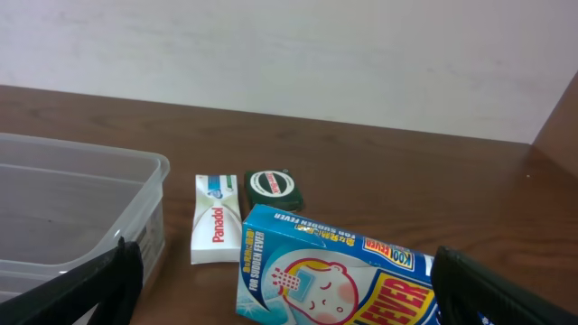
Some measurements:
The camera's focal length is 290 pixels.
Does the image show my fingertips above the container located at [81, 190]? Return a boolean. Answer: False.
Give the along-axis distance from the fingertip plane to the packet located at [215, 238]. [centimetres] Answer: Approximately 15 centimeters.
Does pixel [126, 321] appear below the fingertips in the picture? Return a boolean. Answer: True.
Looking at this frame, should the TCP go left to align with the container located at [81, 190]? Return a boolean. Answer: True
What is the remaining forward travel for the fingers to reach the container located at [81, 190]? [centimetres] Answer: Approximately 18 centimeters.
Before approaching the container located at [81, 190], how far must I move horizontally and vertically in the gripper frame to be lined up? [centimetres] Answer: Shift 21 centimeters to the left and 8 centimeters down.
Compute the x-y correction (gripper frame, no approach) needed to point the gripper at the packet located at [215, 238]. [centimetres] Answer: To center the packet located at [215, 238] on the tool axis, the gripper moves 7 centimeters to the left and 11 centimeters down.
